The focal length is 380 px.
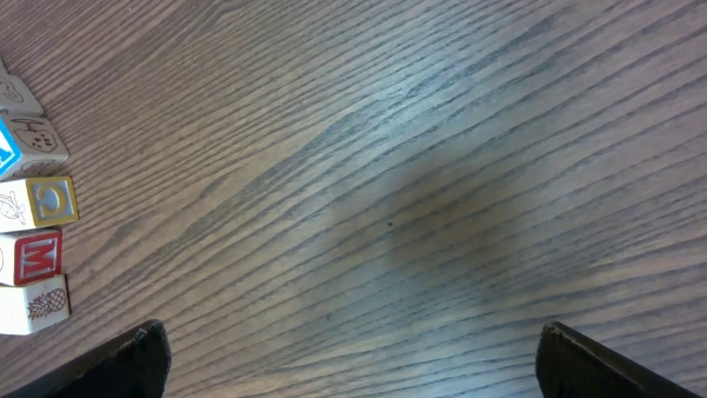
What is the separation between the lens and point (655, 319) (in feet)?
0.60

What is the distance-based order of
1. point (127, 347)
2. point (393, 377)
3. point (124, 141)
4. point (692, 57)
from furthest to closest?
point (124, 141)
point (393, 377)
point (692, 57)
point (127, 347)

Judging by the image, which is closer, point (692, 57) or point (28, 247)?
point (692, 57)

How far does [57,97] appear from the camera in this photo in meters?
0.24

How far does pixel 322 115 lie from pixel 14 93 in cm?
19.8

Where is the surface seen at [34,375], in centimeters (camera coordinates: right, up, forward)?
(-23.2, -12.8, 27.3)

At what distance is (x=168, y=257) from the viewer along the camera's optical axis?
239 mm

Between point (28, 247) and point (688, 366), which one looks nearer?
point (688, 366)

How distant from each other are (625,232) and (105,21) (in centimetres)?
31.3

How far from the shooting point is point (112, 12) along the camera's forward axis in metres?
0.23

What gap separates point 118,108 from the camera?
235mm

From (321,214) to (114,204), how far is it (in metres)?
0.14

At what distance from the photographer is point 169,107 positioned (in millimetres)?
228

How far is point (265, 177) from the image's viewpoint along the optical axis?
0.22 m

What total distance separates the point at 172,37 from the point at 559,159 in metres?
0.22

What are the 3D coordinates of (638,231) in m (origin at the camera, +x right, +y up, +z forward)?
(0.137, -0.016, 0.182)

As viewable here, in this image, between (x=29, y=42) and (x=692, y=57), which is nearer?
(x=692, y=57)

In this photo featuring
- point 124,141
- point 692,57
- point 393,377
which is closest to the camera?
point 692,57

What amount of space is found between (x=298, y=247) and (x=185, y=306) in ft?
0.29

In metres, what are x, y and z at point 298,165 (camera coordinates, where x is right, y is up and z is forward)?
(-0.031, 0.019, 0.215)

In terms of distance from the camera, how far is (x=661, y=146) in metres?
0.18

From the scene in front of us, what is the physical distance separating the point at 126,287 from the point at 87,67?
5.61 inches

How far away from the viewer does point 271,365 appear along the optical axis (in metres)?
0.23
